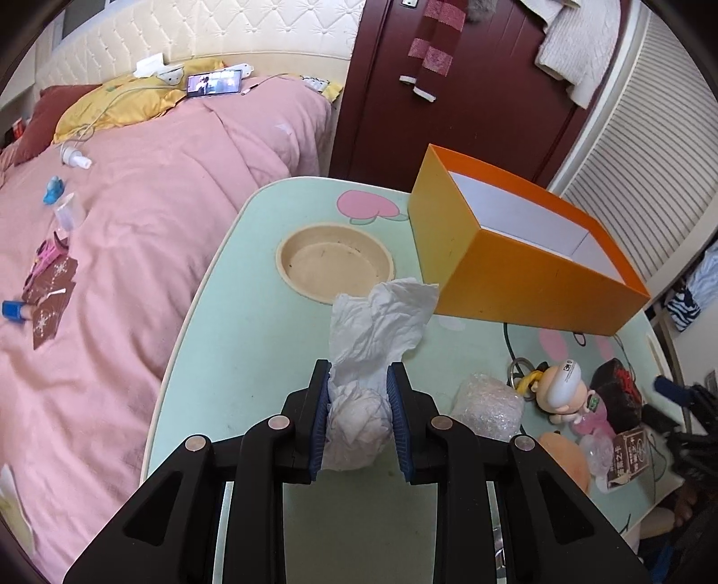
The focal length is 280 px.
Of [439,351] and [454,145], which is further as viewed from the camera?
[454,145]

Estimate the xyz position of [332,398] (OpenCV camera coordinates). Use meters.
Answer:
(-0.009, 0.037, 0.101)

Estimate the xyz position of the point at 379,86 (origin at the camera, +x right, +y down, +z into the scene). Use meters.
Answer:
(0.071, -0.653, 0.654)

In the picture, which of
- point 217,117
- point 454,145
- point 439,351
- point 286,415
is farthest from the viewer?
point 454,145

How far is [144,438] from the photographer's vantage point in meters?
0.14

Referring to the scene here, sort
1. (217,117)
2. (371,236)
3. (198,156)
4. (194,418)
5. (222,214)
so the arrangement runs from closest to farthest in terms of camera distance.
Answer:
1. (194,418)
2. (371,236)
3. (222,214)
4. (198,156)
5. (217,117)

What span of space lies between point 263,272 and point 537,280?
0.551ft

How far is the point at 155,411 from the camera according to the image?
3.82 inches

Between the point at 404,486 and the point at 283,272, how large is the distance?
0.450 feet

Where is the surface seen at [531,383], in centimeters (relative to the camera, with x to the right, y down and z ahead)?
(10.6, 5.0, 13.8)

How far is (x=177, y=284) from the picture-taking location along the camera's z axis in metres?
0.21

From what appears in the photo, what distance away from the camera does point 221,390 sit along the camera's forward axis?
0.374 feet

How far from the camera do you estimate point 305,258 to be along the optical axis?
0.20 m

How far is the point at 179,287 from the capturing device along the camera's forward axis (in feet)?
0.70

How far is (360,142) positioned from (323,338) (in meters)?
0.88

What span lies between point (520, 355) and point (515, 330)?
20 mm

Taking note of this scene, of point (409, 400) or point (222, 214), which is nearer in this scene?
point (409, 400)

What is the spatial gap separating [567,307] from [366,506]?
18.1cm

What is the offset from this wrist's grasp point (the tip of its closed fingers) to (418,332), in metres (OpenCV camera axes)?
(0.030, -0.020, 0.001)

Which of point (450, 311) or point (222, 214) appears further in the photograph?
point (222, 214)

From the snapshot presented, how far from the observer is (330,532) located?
0.08 m

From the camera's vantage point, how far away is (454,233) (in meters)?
0.14

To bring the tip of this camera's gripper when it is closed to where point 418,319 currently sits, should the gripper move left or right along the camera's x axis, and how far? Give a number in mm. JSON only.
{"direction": "right", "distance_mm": 29}

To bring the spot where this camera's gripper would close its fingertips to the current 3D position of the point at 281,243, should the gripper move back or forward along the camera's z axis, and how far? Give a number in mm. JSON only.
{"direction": "forward", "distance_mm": 52}

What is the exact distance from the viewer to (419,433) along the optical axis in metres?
0.07

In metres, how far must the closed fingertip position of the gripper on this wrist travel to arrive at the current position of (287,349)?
0.04

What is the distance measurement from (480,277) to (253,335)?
126 mm
